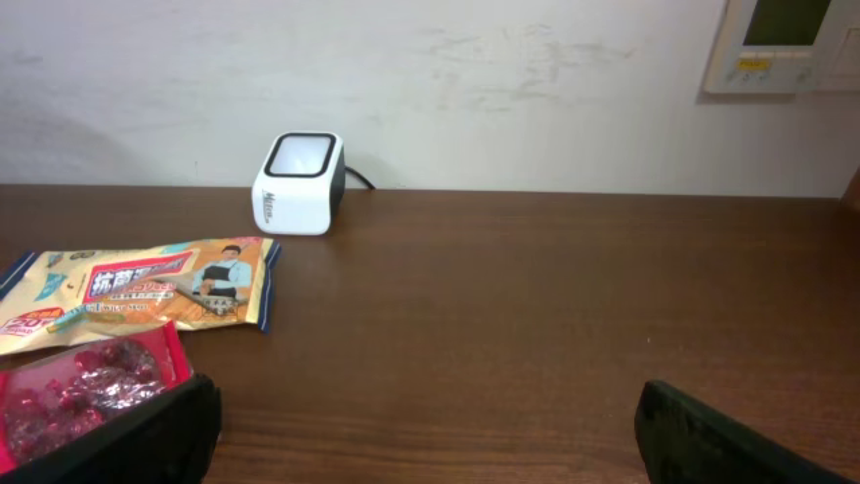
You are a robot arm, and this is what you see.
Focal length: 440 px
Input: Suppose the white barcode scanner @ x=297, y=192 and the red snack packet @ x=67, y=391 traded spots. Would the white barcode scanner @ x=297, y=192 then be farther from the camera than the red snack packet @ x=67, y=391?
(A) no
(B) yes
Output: A
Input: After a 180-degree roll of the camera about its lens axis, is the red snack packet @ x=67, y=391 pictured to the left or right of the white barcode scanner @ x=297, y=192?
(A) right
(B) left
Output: A
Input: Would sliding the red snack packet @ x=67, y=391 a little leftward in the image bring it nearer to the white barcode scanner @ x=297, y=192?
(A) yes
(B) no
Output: B
